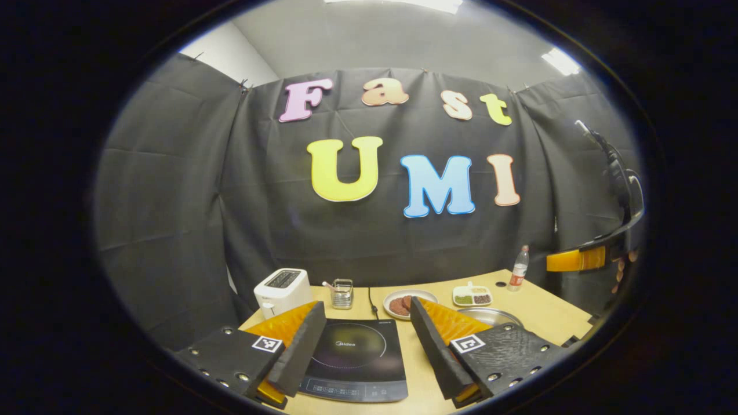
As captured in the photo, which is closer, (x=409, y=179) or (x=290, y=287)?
(x=290, y=287)

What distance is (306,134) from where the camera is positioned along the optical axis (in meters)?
0.868

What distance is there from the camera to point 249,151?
85.9 centimetres

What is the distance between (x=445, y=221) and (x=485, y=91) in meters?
1.127

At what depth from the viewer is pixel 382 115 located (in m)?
0.873

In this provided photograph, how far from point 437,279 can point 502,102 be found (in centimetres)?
148.1

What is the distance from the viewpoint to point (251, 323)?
0.468 metres

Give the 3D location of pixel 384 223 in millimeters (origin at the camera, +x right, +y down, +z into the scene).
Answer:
(76, 88, 894)

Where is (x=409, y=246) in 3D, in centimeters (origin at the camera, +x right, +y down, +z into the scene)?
(20.2, 22.4, 90.2)

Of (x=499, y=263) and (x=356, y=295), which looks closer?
(x=356, y=295)

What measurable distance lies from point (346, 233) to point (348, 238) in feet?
0.101

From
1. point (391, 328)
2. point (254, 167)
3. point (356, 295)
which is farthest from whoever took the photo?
point (254, 167)

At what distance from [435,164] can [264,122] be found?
101.4 centimetres

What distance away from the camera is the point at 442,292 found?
0.748 m

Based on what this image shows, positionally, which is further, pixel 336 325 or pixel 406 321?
pixel 406 321

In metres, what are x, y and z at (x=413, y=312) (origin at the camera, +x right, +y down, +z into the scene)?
(0.039, 0.105, 0.136)

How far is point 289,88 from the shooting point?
85.3 cm

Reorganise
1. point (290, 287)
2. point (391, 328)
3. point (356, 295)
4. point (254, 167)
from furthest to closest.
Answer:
point (254, 167)
point (356, 295)
point (290, 287)
point (391, 328)

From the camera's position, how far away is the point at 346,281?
75.7cm

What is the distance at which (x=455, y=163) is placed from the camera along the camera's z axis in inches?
34.98

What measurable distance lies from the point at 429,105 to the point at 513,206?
86.0cm

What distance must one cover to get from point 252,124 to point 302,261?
3.177 ft

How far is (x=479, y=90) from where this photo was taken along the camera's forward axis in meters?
0.876
